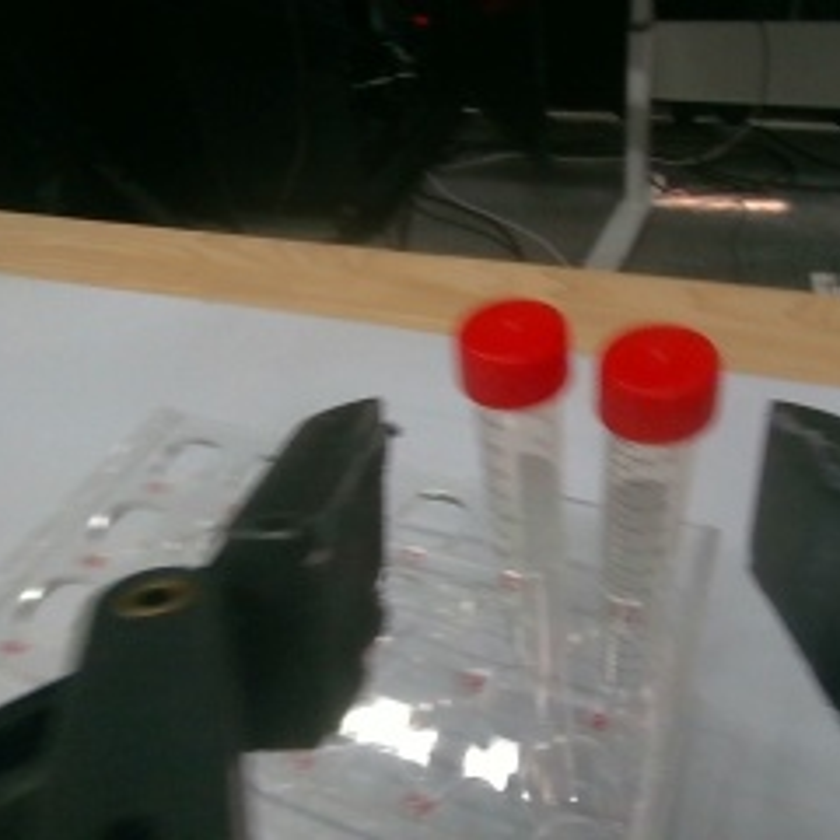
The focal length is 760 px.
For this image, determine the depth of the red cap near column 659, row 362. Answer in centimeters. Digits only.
12.5
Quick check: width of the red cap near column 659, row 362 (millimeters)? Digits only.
18
